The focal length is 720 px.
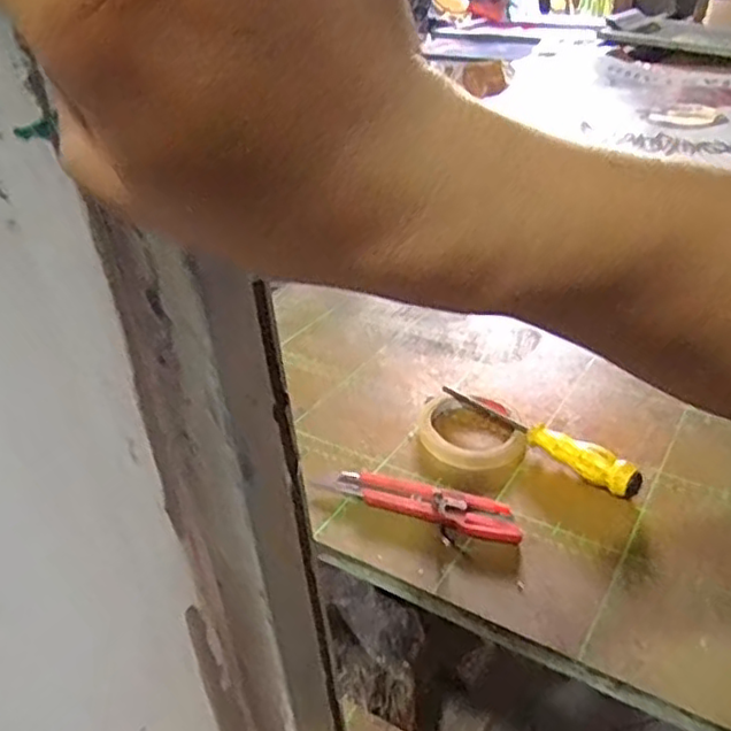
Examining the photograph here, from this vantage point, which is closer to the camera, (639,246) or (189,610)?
(639,246)

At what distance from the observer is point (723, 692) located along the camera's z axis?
1.363ft

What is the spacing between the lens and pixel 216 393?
22.2 centimetres

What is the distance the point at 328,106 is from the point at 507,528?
17.57 inches

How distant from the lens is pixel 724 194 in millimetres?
189

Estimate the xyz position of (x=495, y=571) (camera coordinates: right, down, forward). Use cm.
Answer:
(9.0, 14.1, 50.2)

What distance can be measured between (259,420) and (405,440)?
38.8cm

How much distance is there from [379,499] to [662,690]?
228 mm

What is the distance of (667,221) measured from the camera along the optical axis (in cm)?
17.8

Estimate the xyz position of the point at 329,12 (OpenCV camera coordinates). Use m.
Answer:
(-0.006, -0.060, 0.119)

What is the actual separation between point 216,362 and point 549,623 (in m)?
0.339

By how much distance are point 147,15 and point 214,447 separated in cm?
15.3

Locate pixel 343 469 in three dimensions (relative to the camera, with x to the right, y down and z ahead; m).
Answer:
(-0.018, 0.086, 0.612)

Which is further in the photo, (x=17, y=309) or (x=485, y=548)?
(x=485, y=548)

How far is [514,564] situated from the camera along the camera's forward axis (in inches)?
19.85

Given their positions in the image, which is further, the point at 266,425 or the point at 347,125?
the point at 266,425

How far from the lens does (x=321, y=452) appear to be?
623 millimetres

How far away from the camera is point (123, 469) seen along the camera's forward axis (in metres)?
0.223

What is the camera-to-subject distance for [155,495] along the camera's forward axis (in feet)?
0.782

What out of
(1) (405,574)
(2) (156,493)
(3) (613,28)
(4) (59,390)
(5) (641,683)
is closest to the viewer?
(4) (59,390)

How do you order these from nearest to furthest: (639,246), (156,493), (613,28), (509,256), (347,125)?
(347,125)
(509,256)
(639,246)
(156,493)
(613,28)

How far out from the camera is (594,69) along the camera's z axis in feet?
6.295

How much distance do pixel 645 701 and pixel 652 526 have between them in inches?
5.21
